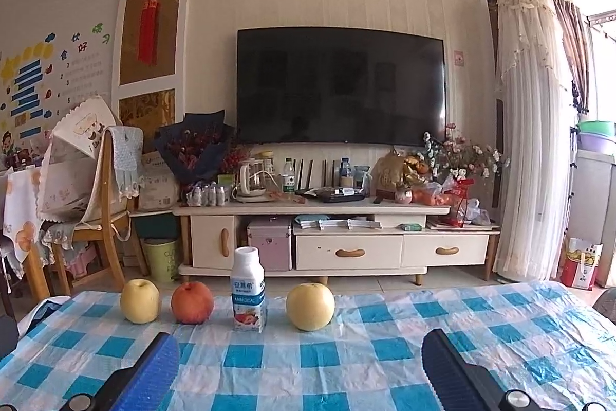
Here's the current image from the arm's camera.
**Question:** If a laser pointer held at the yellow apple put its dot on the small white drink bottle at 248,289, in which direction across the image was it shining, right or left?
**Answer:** Right

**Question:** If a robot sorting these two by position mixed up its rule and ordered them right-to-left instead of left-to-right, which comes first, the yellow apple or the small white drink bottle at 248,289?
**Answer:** The small white drink bottle

